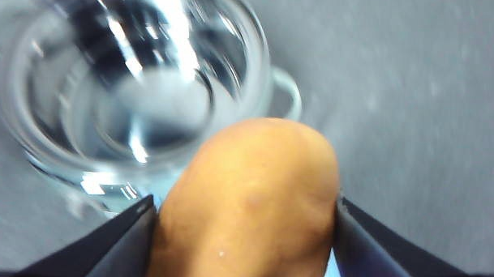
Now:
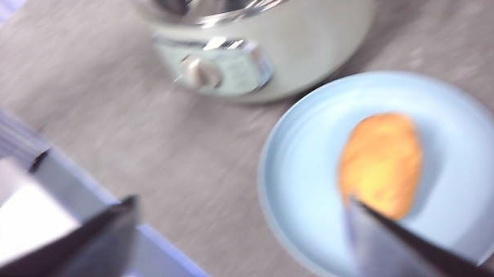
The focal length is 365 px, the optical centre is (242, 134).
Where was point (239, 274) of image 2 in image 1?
out of view
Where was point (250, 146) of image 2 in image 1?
hidden
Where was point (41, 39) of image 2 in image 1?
out of view
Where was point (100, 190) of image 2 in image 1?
out of view
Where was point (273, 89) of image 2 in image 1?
hidden
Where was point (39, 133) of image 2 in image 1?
out of view
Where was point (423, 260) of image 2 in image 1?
on the gripper
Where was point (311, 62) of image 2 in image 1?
hidden
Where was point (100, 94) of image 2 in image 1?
out of view
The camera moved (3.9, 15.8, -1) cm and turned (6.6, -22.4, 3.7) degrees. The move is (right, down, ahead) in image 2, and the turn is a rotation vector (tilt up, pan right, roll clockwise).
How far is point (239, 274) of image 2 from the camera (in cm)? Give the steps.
Match in image 1: out of view, so can't triangulate
Estimated depth ≈ 32.6 cm
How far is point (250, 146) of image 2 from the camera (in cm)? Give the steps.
Match in image 1: hidden, so can't triangulate
Estimated depth ≈ 38.9 cm
